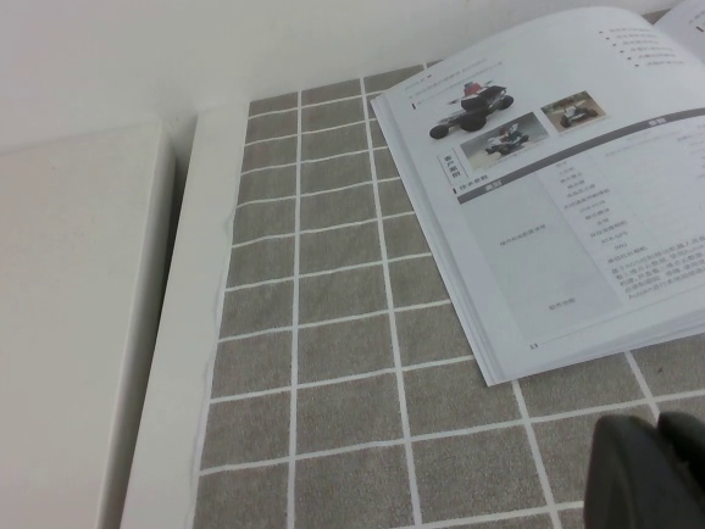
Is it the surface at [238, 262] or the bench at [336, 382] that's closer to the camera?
The bench at [336, 382]
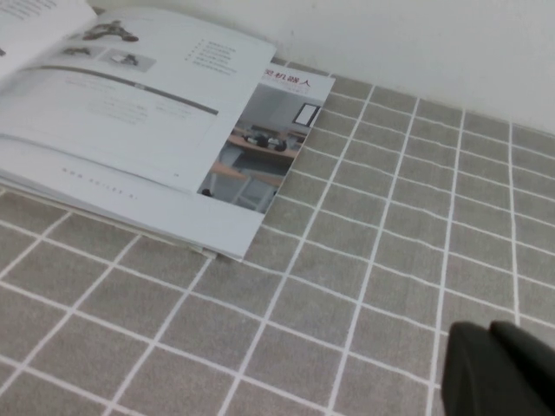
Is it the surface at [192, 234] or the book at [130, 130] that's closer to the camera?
The surface at [192, 234]
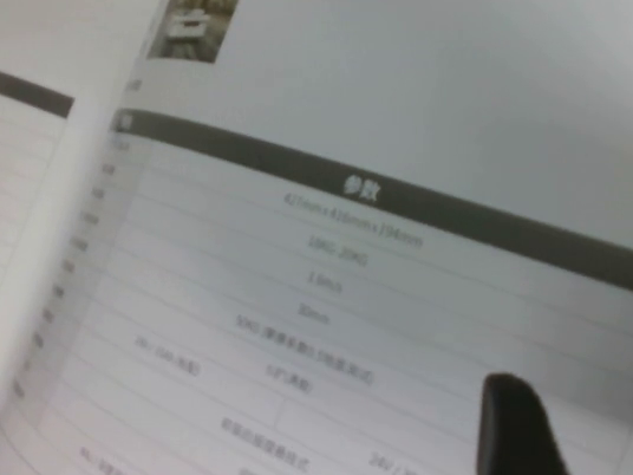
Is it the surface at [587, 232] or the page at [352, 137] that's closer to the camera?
The surface at [587, 232]
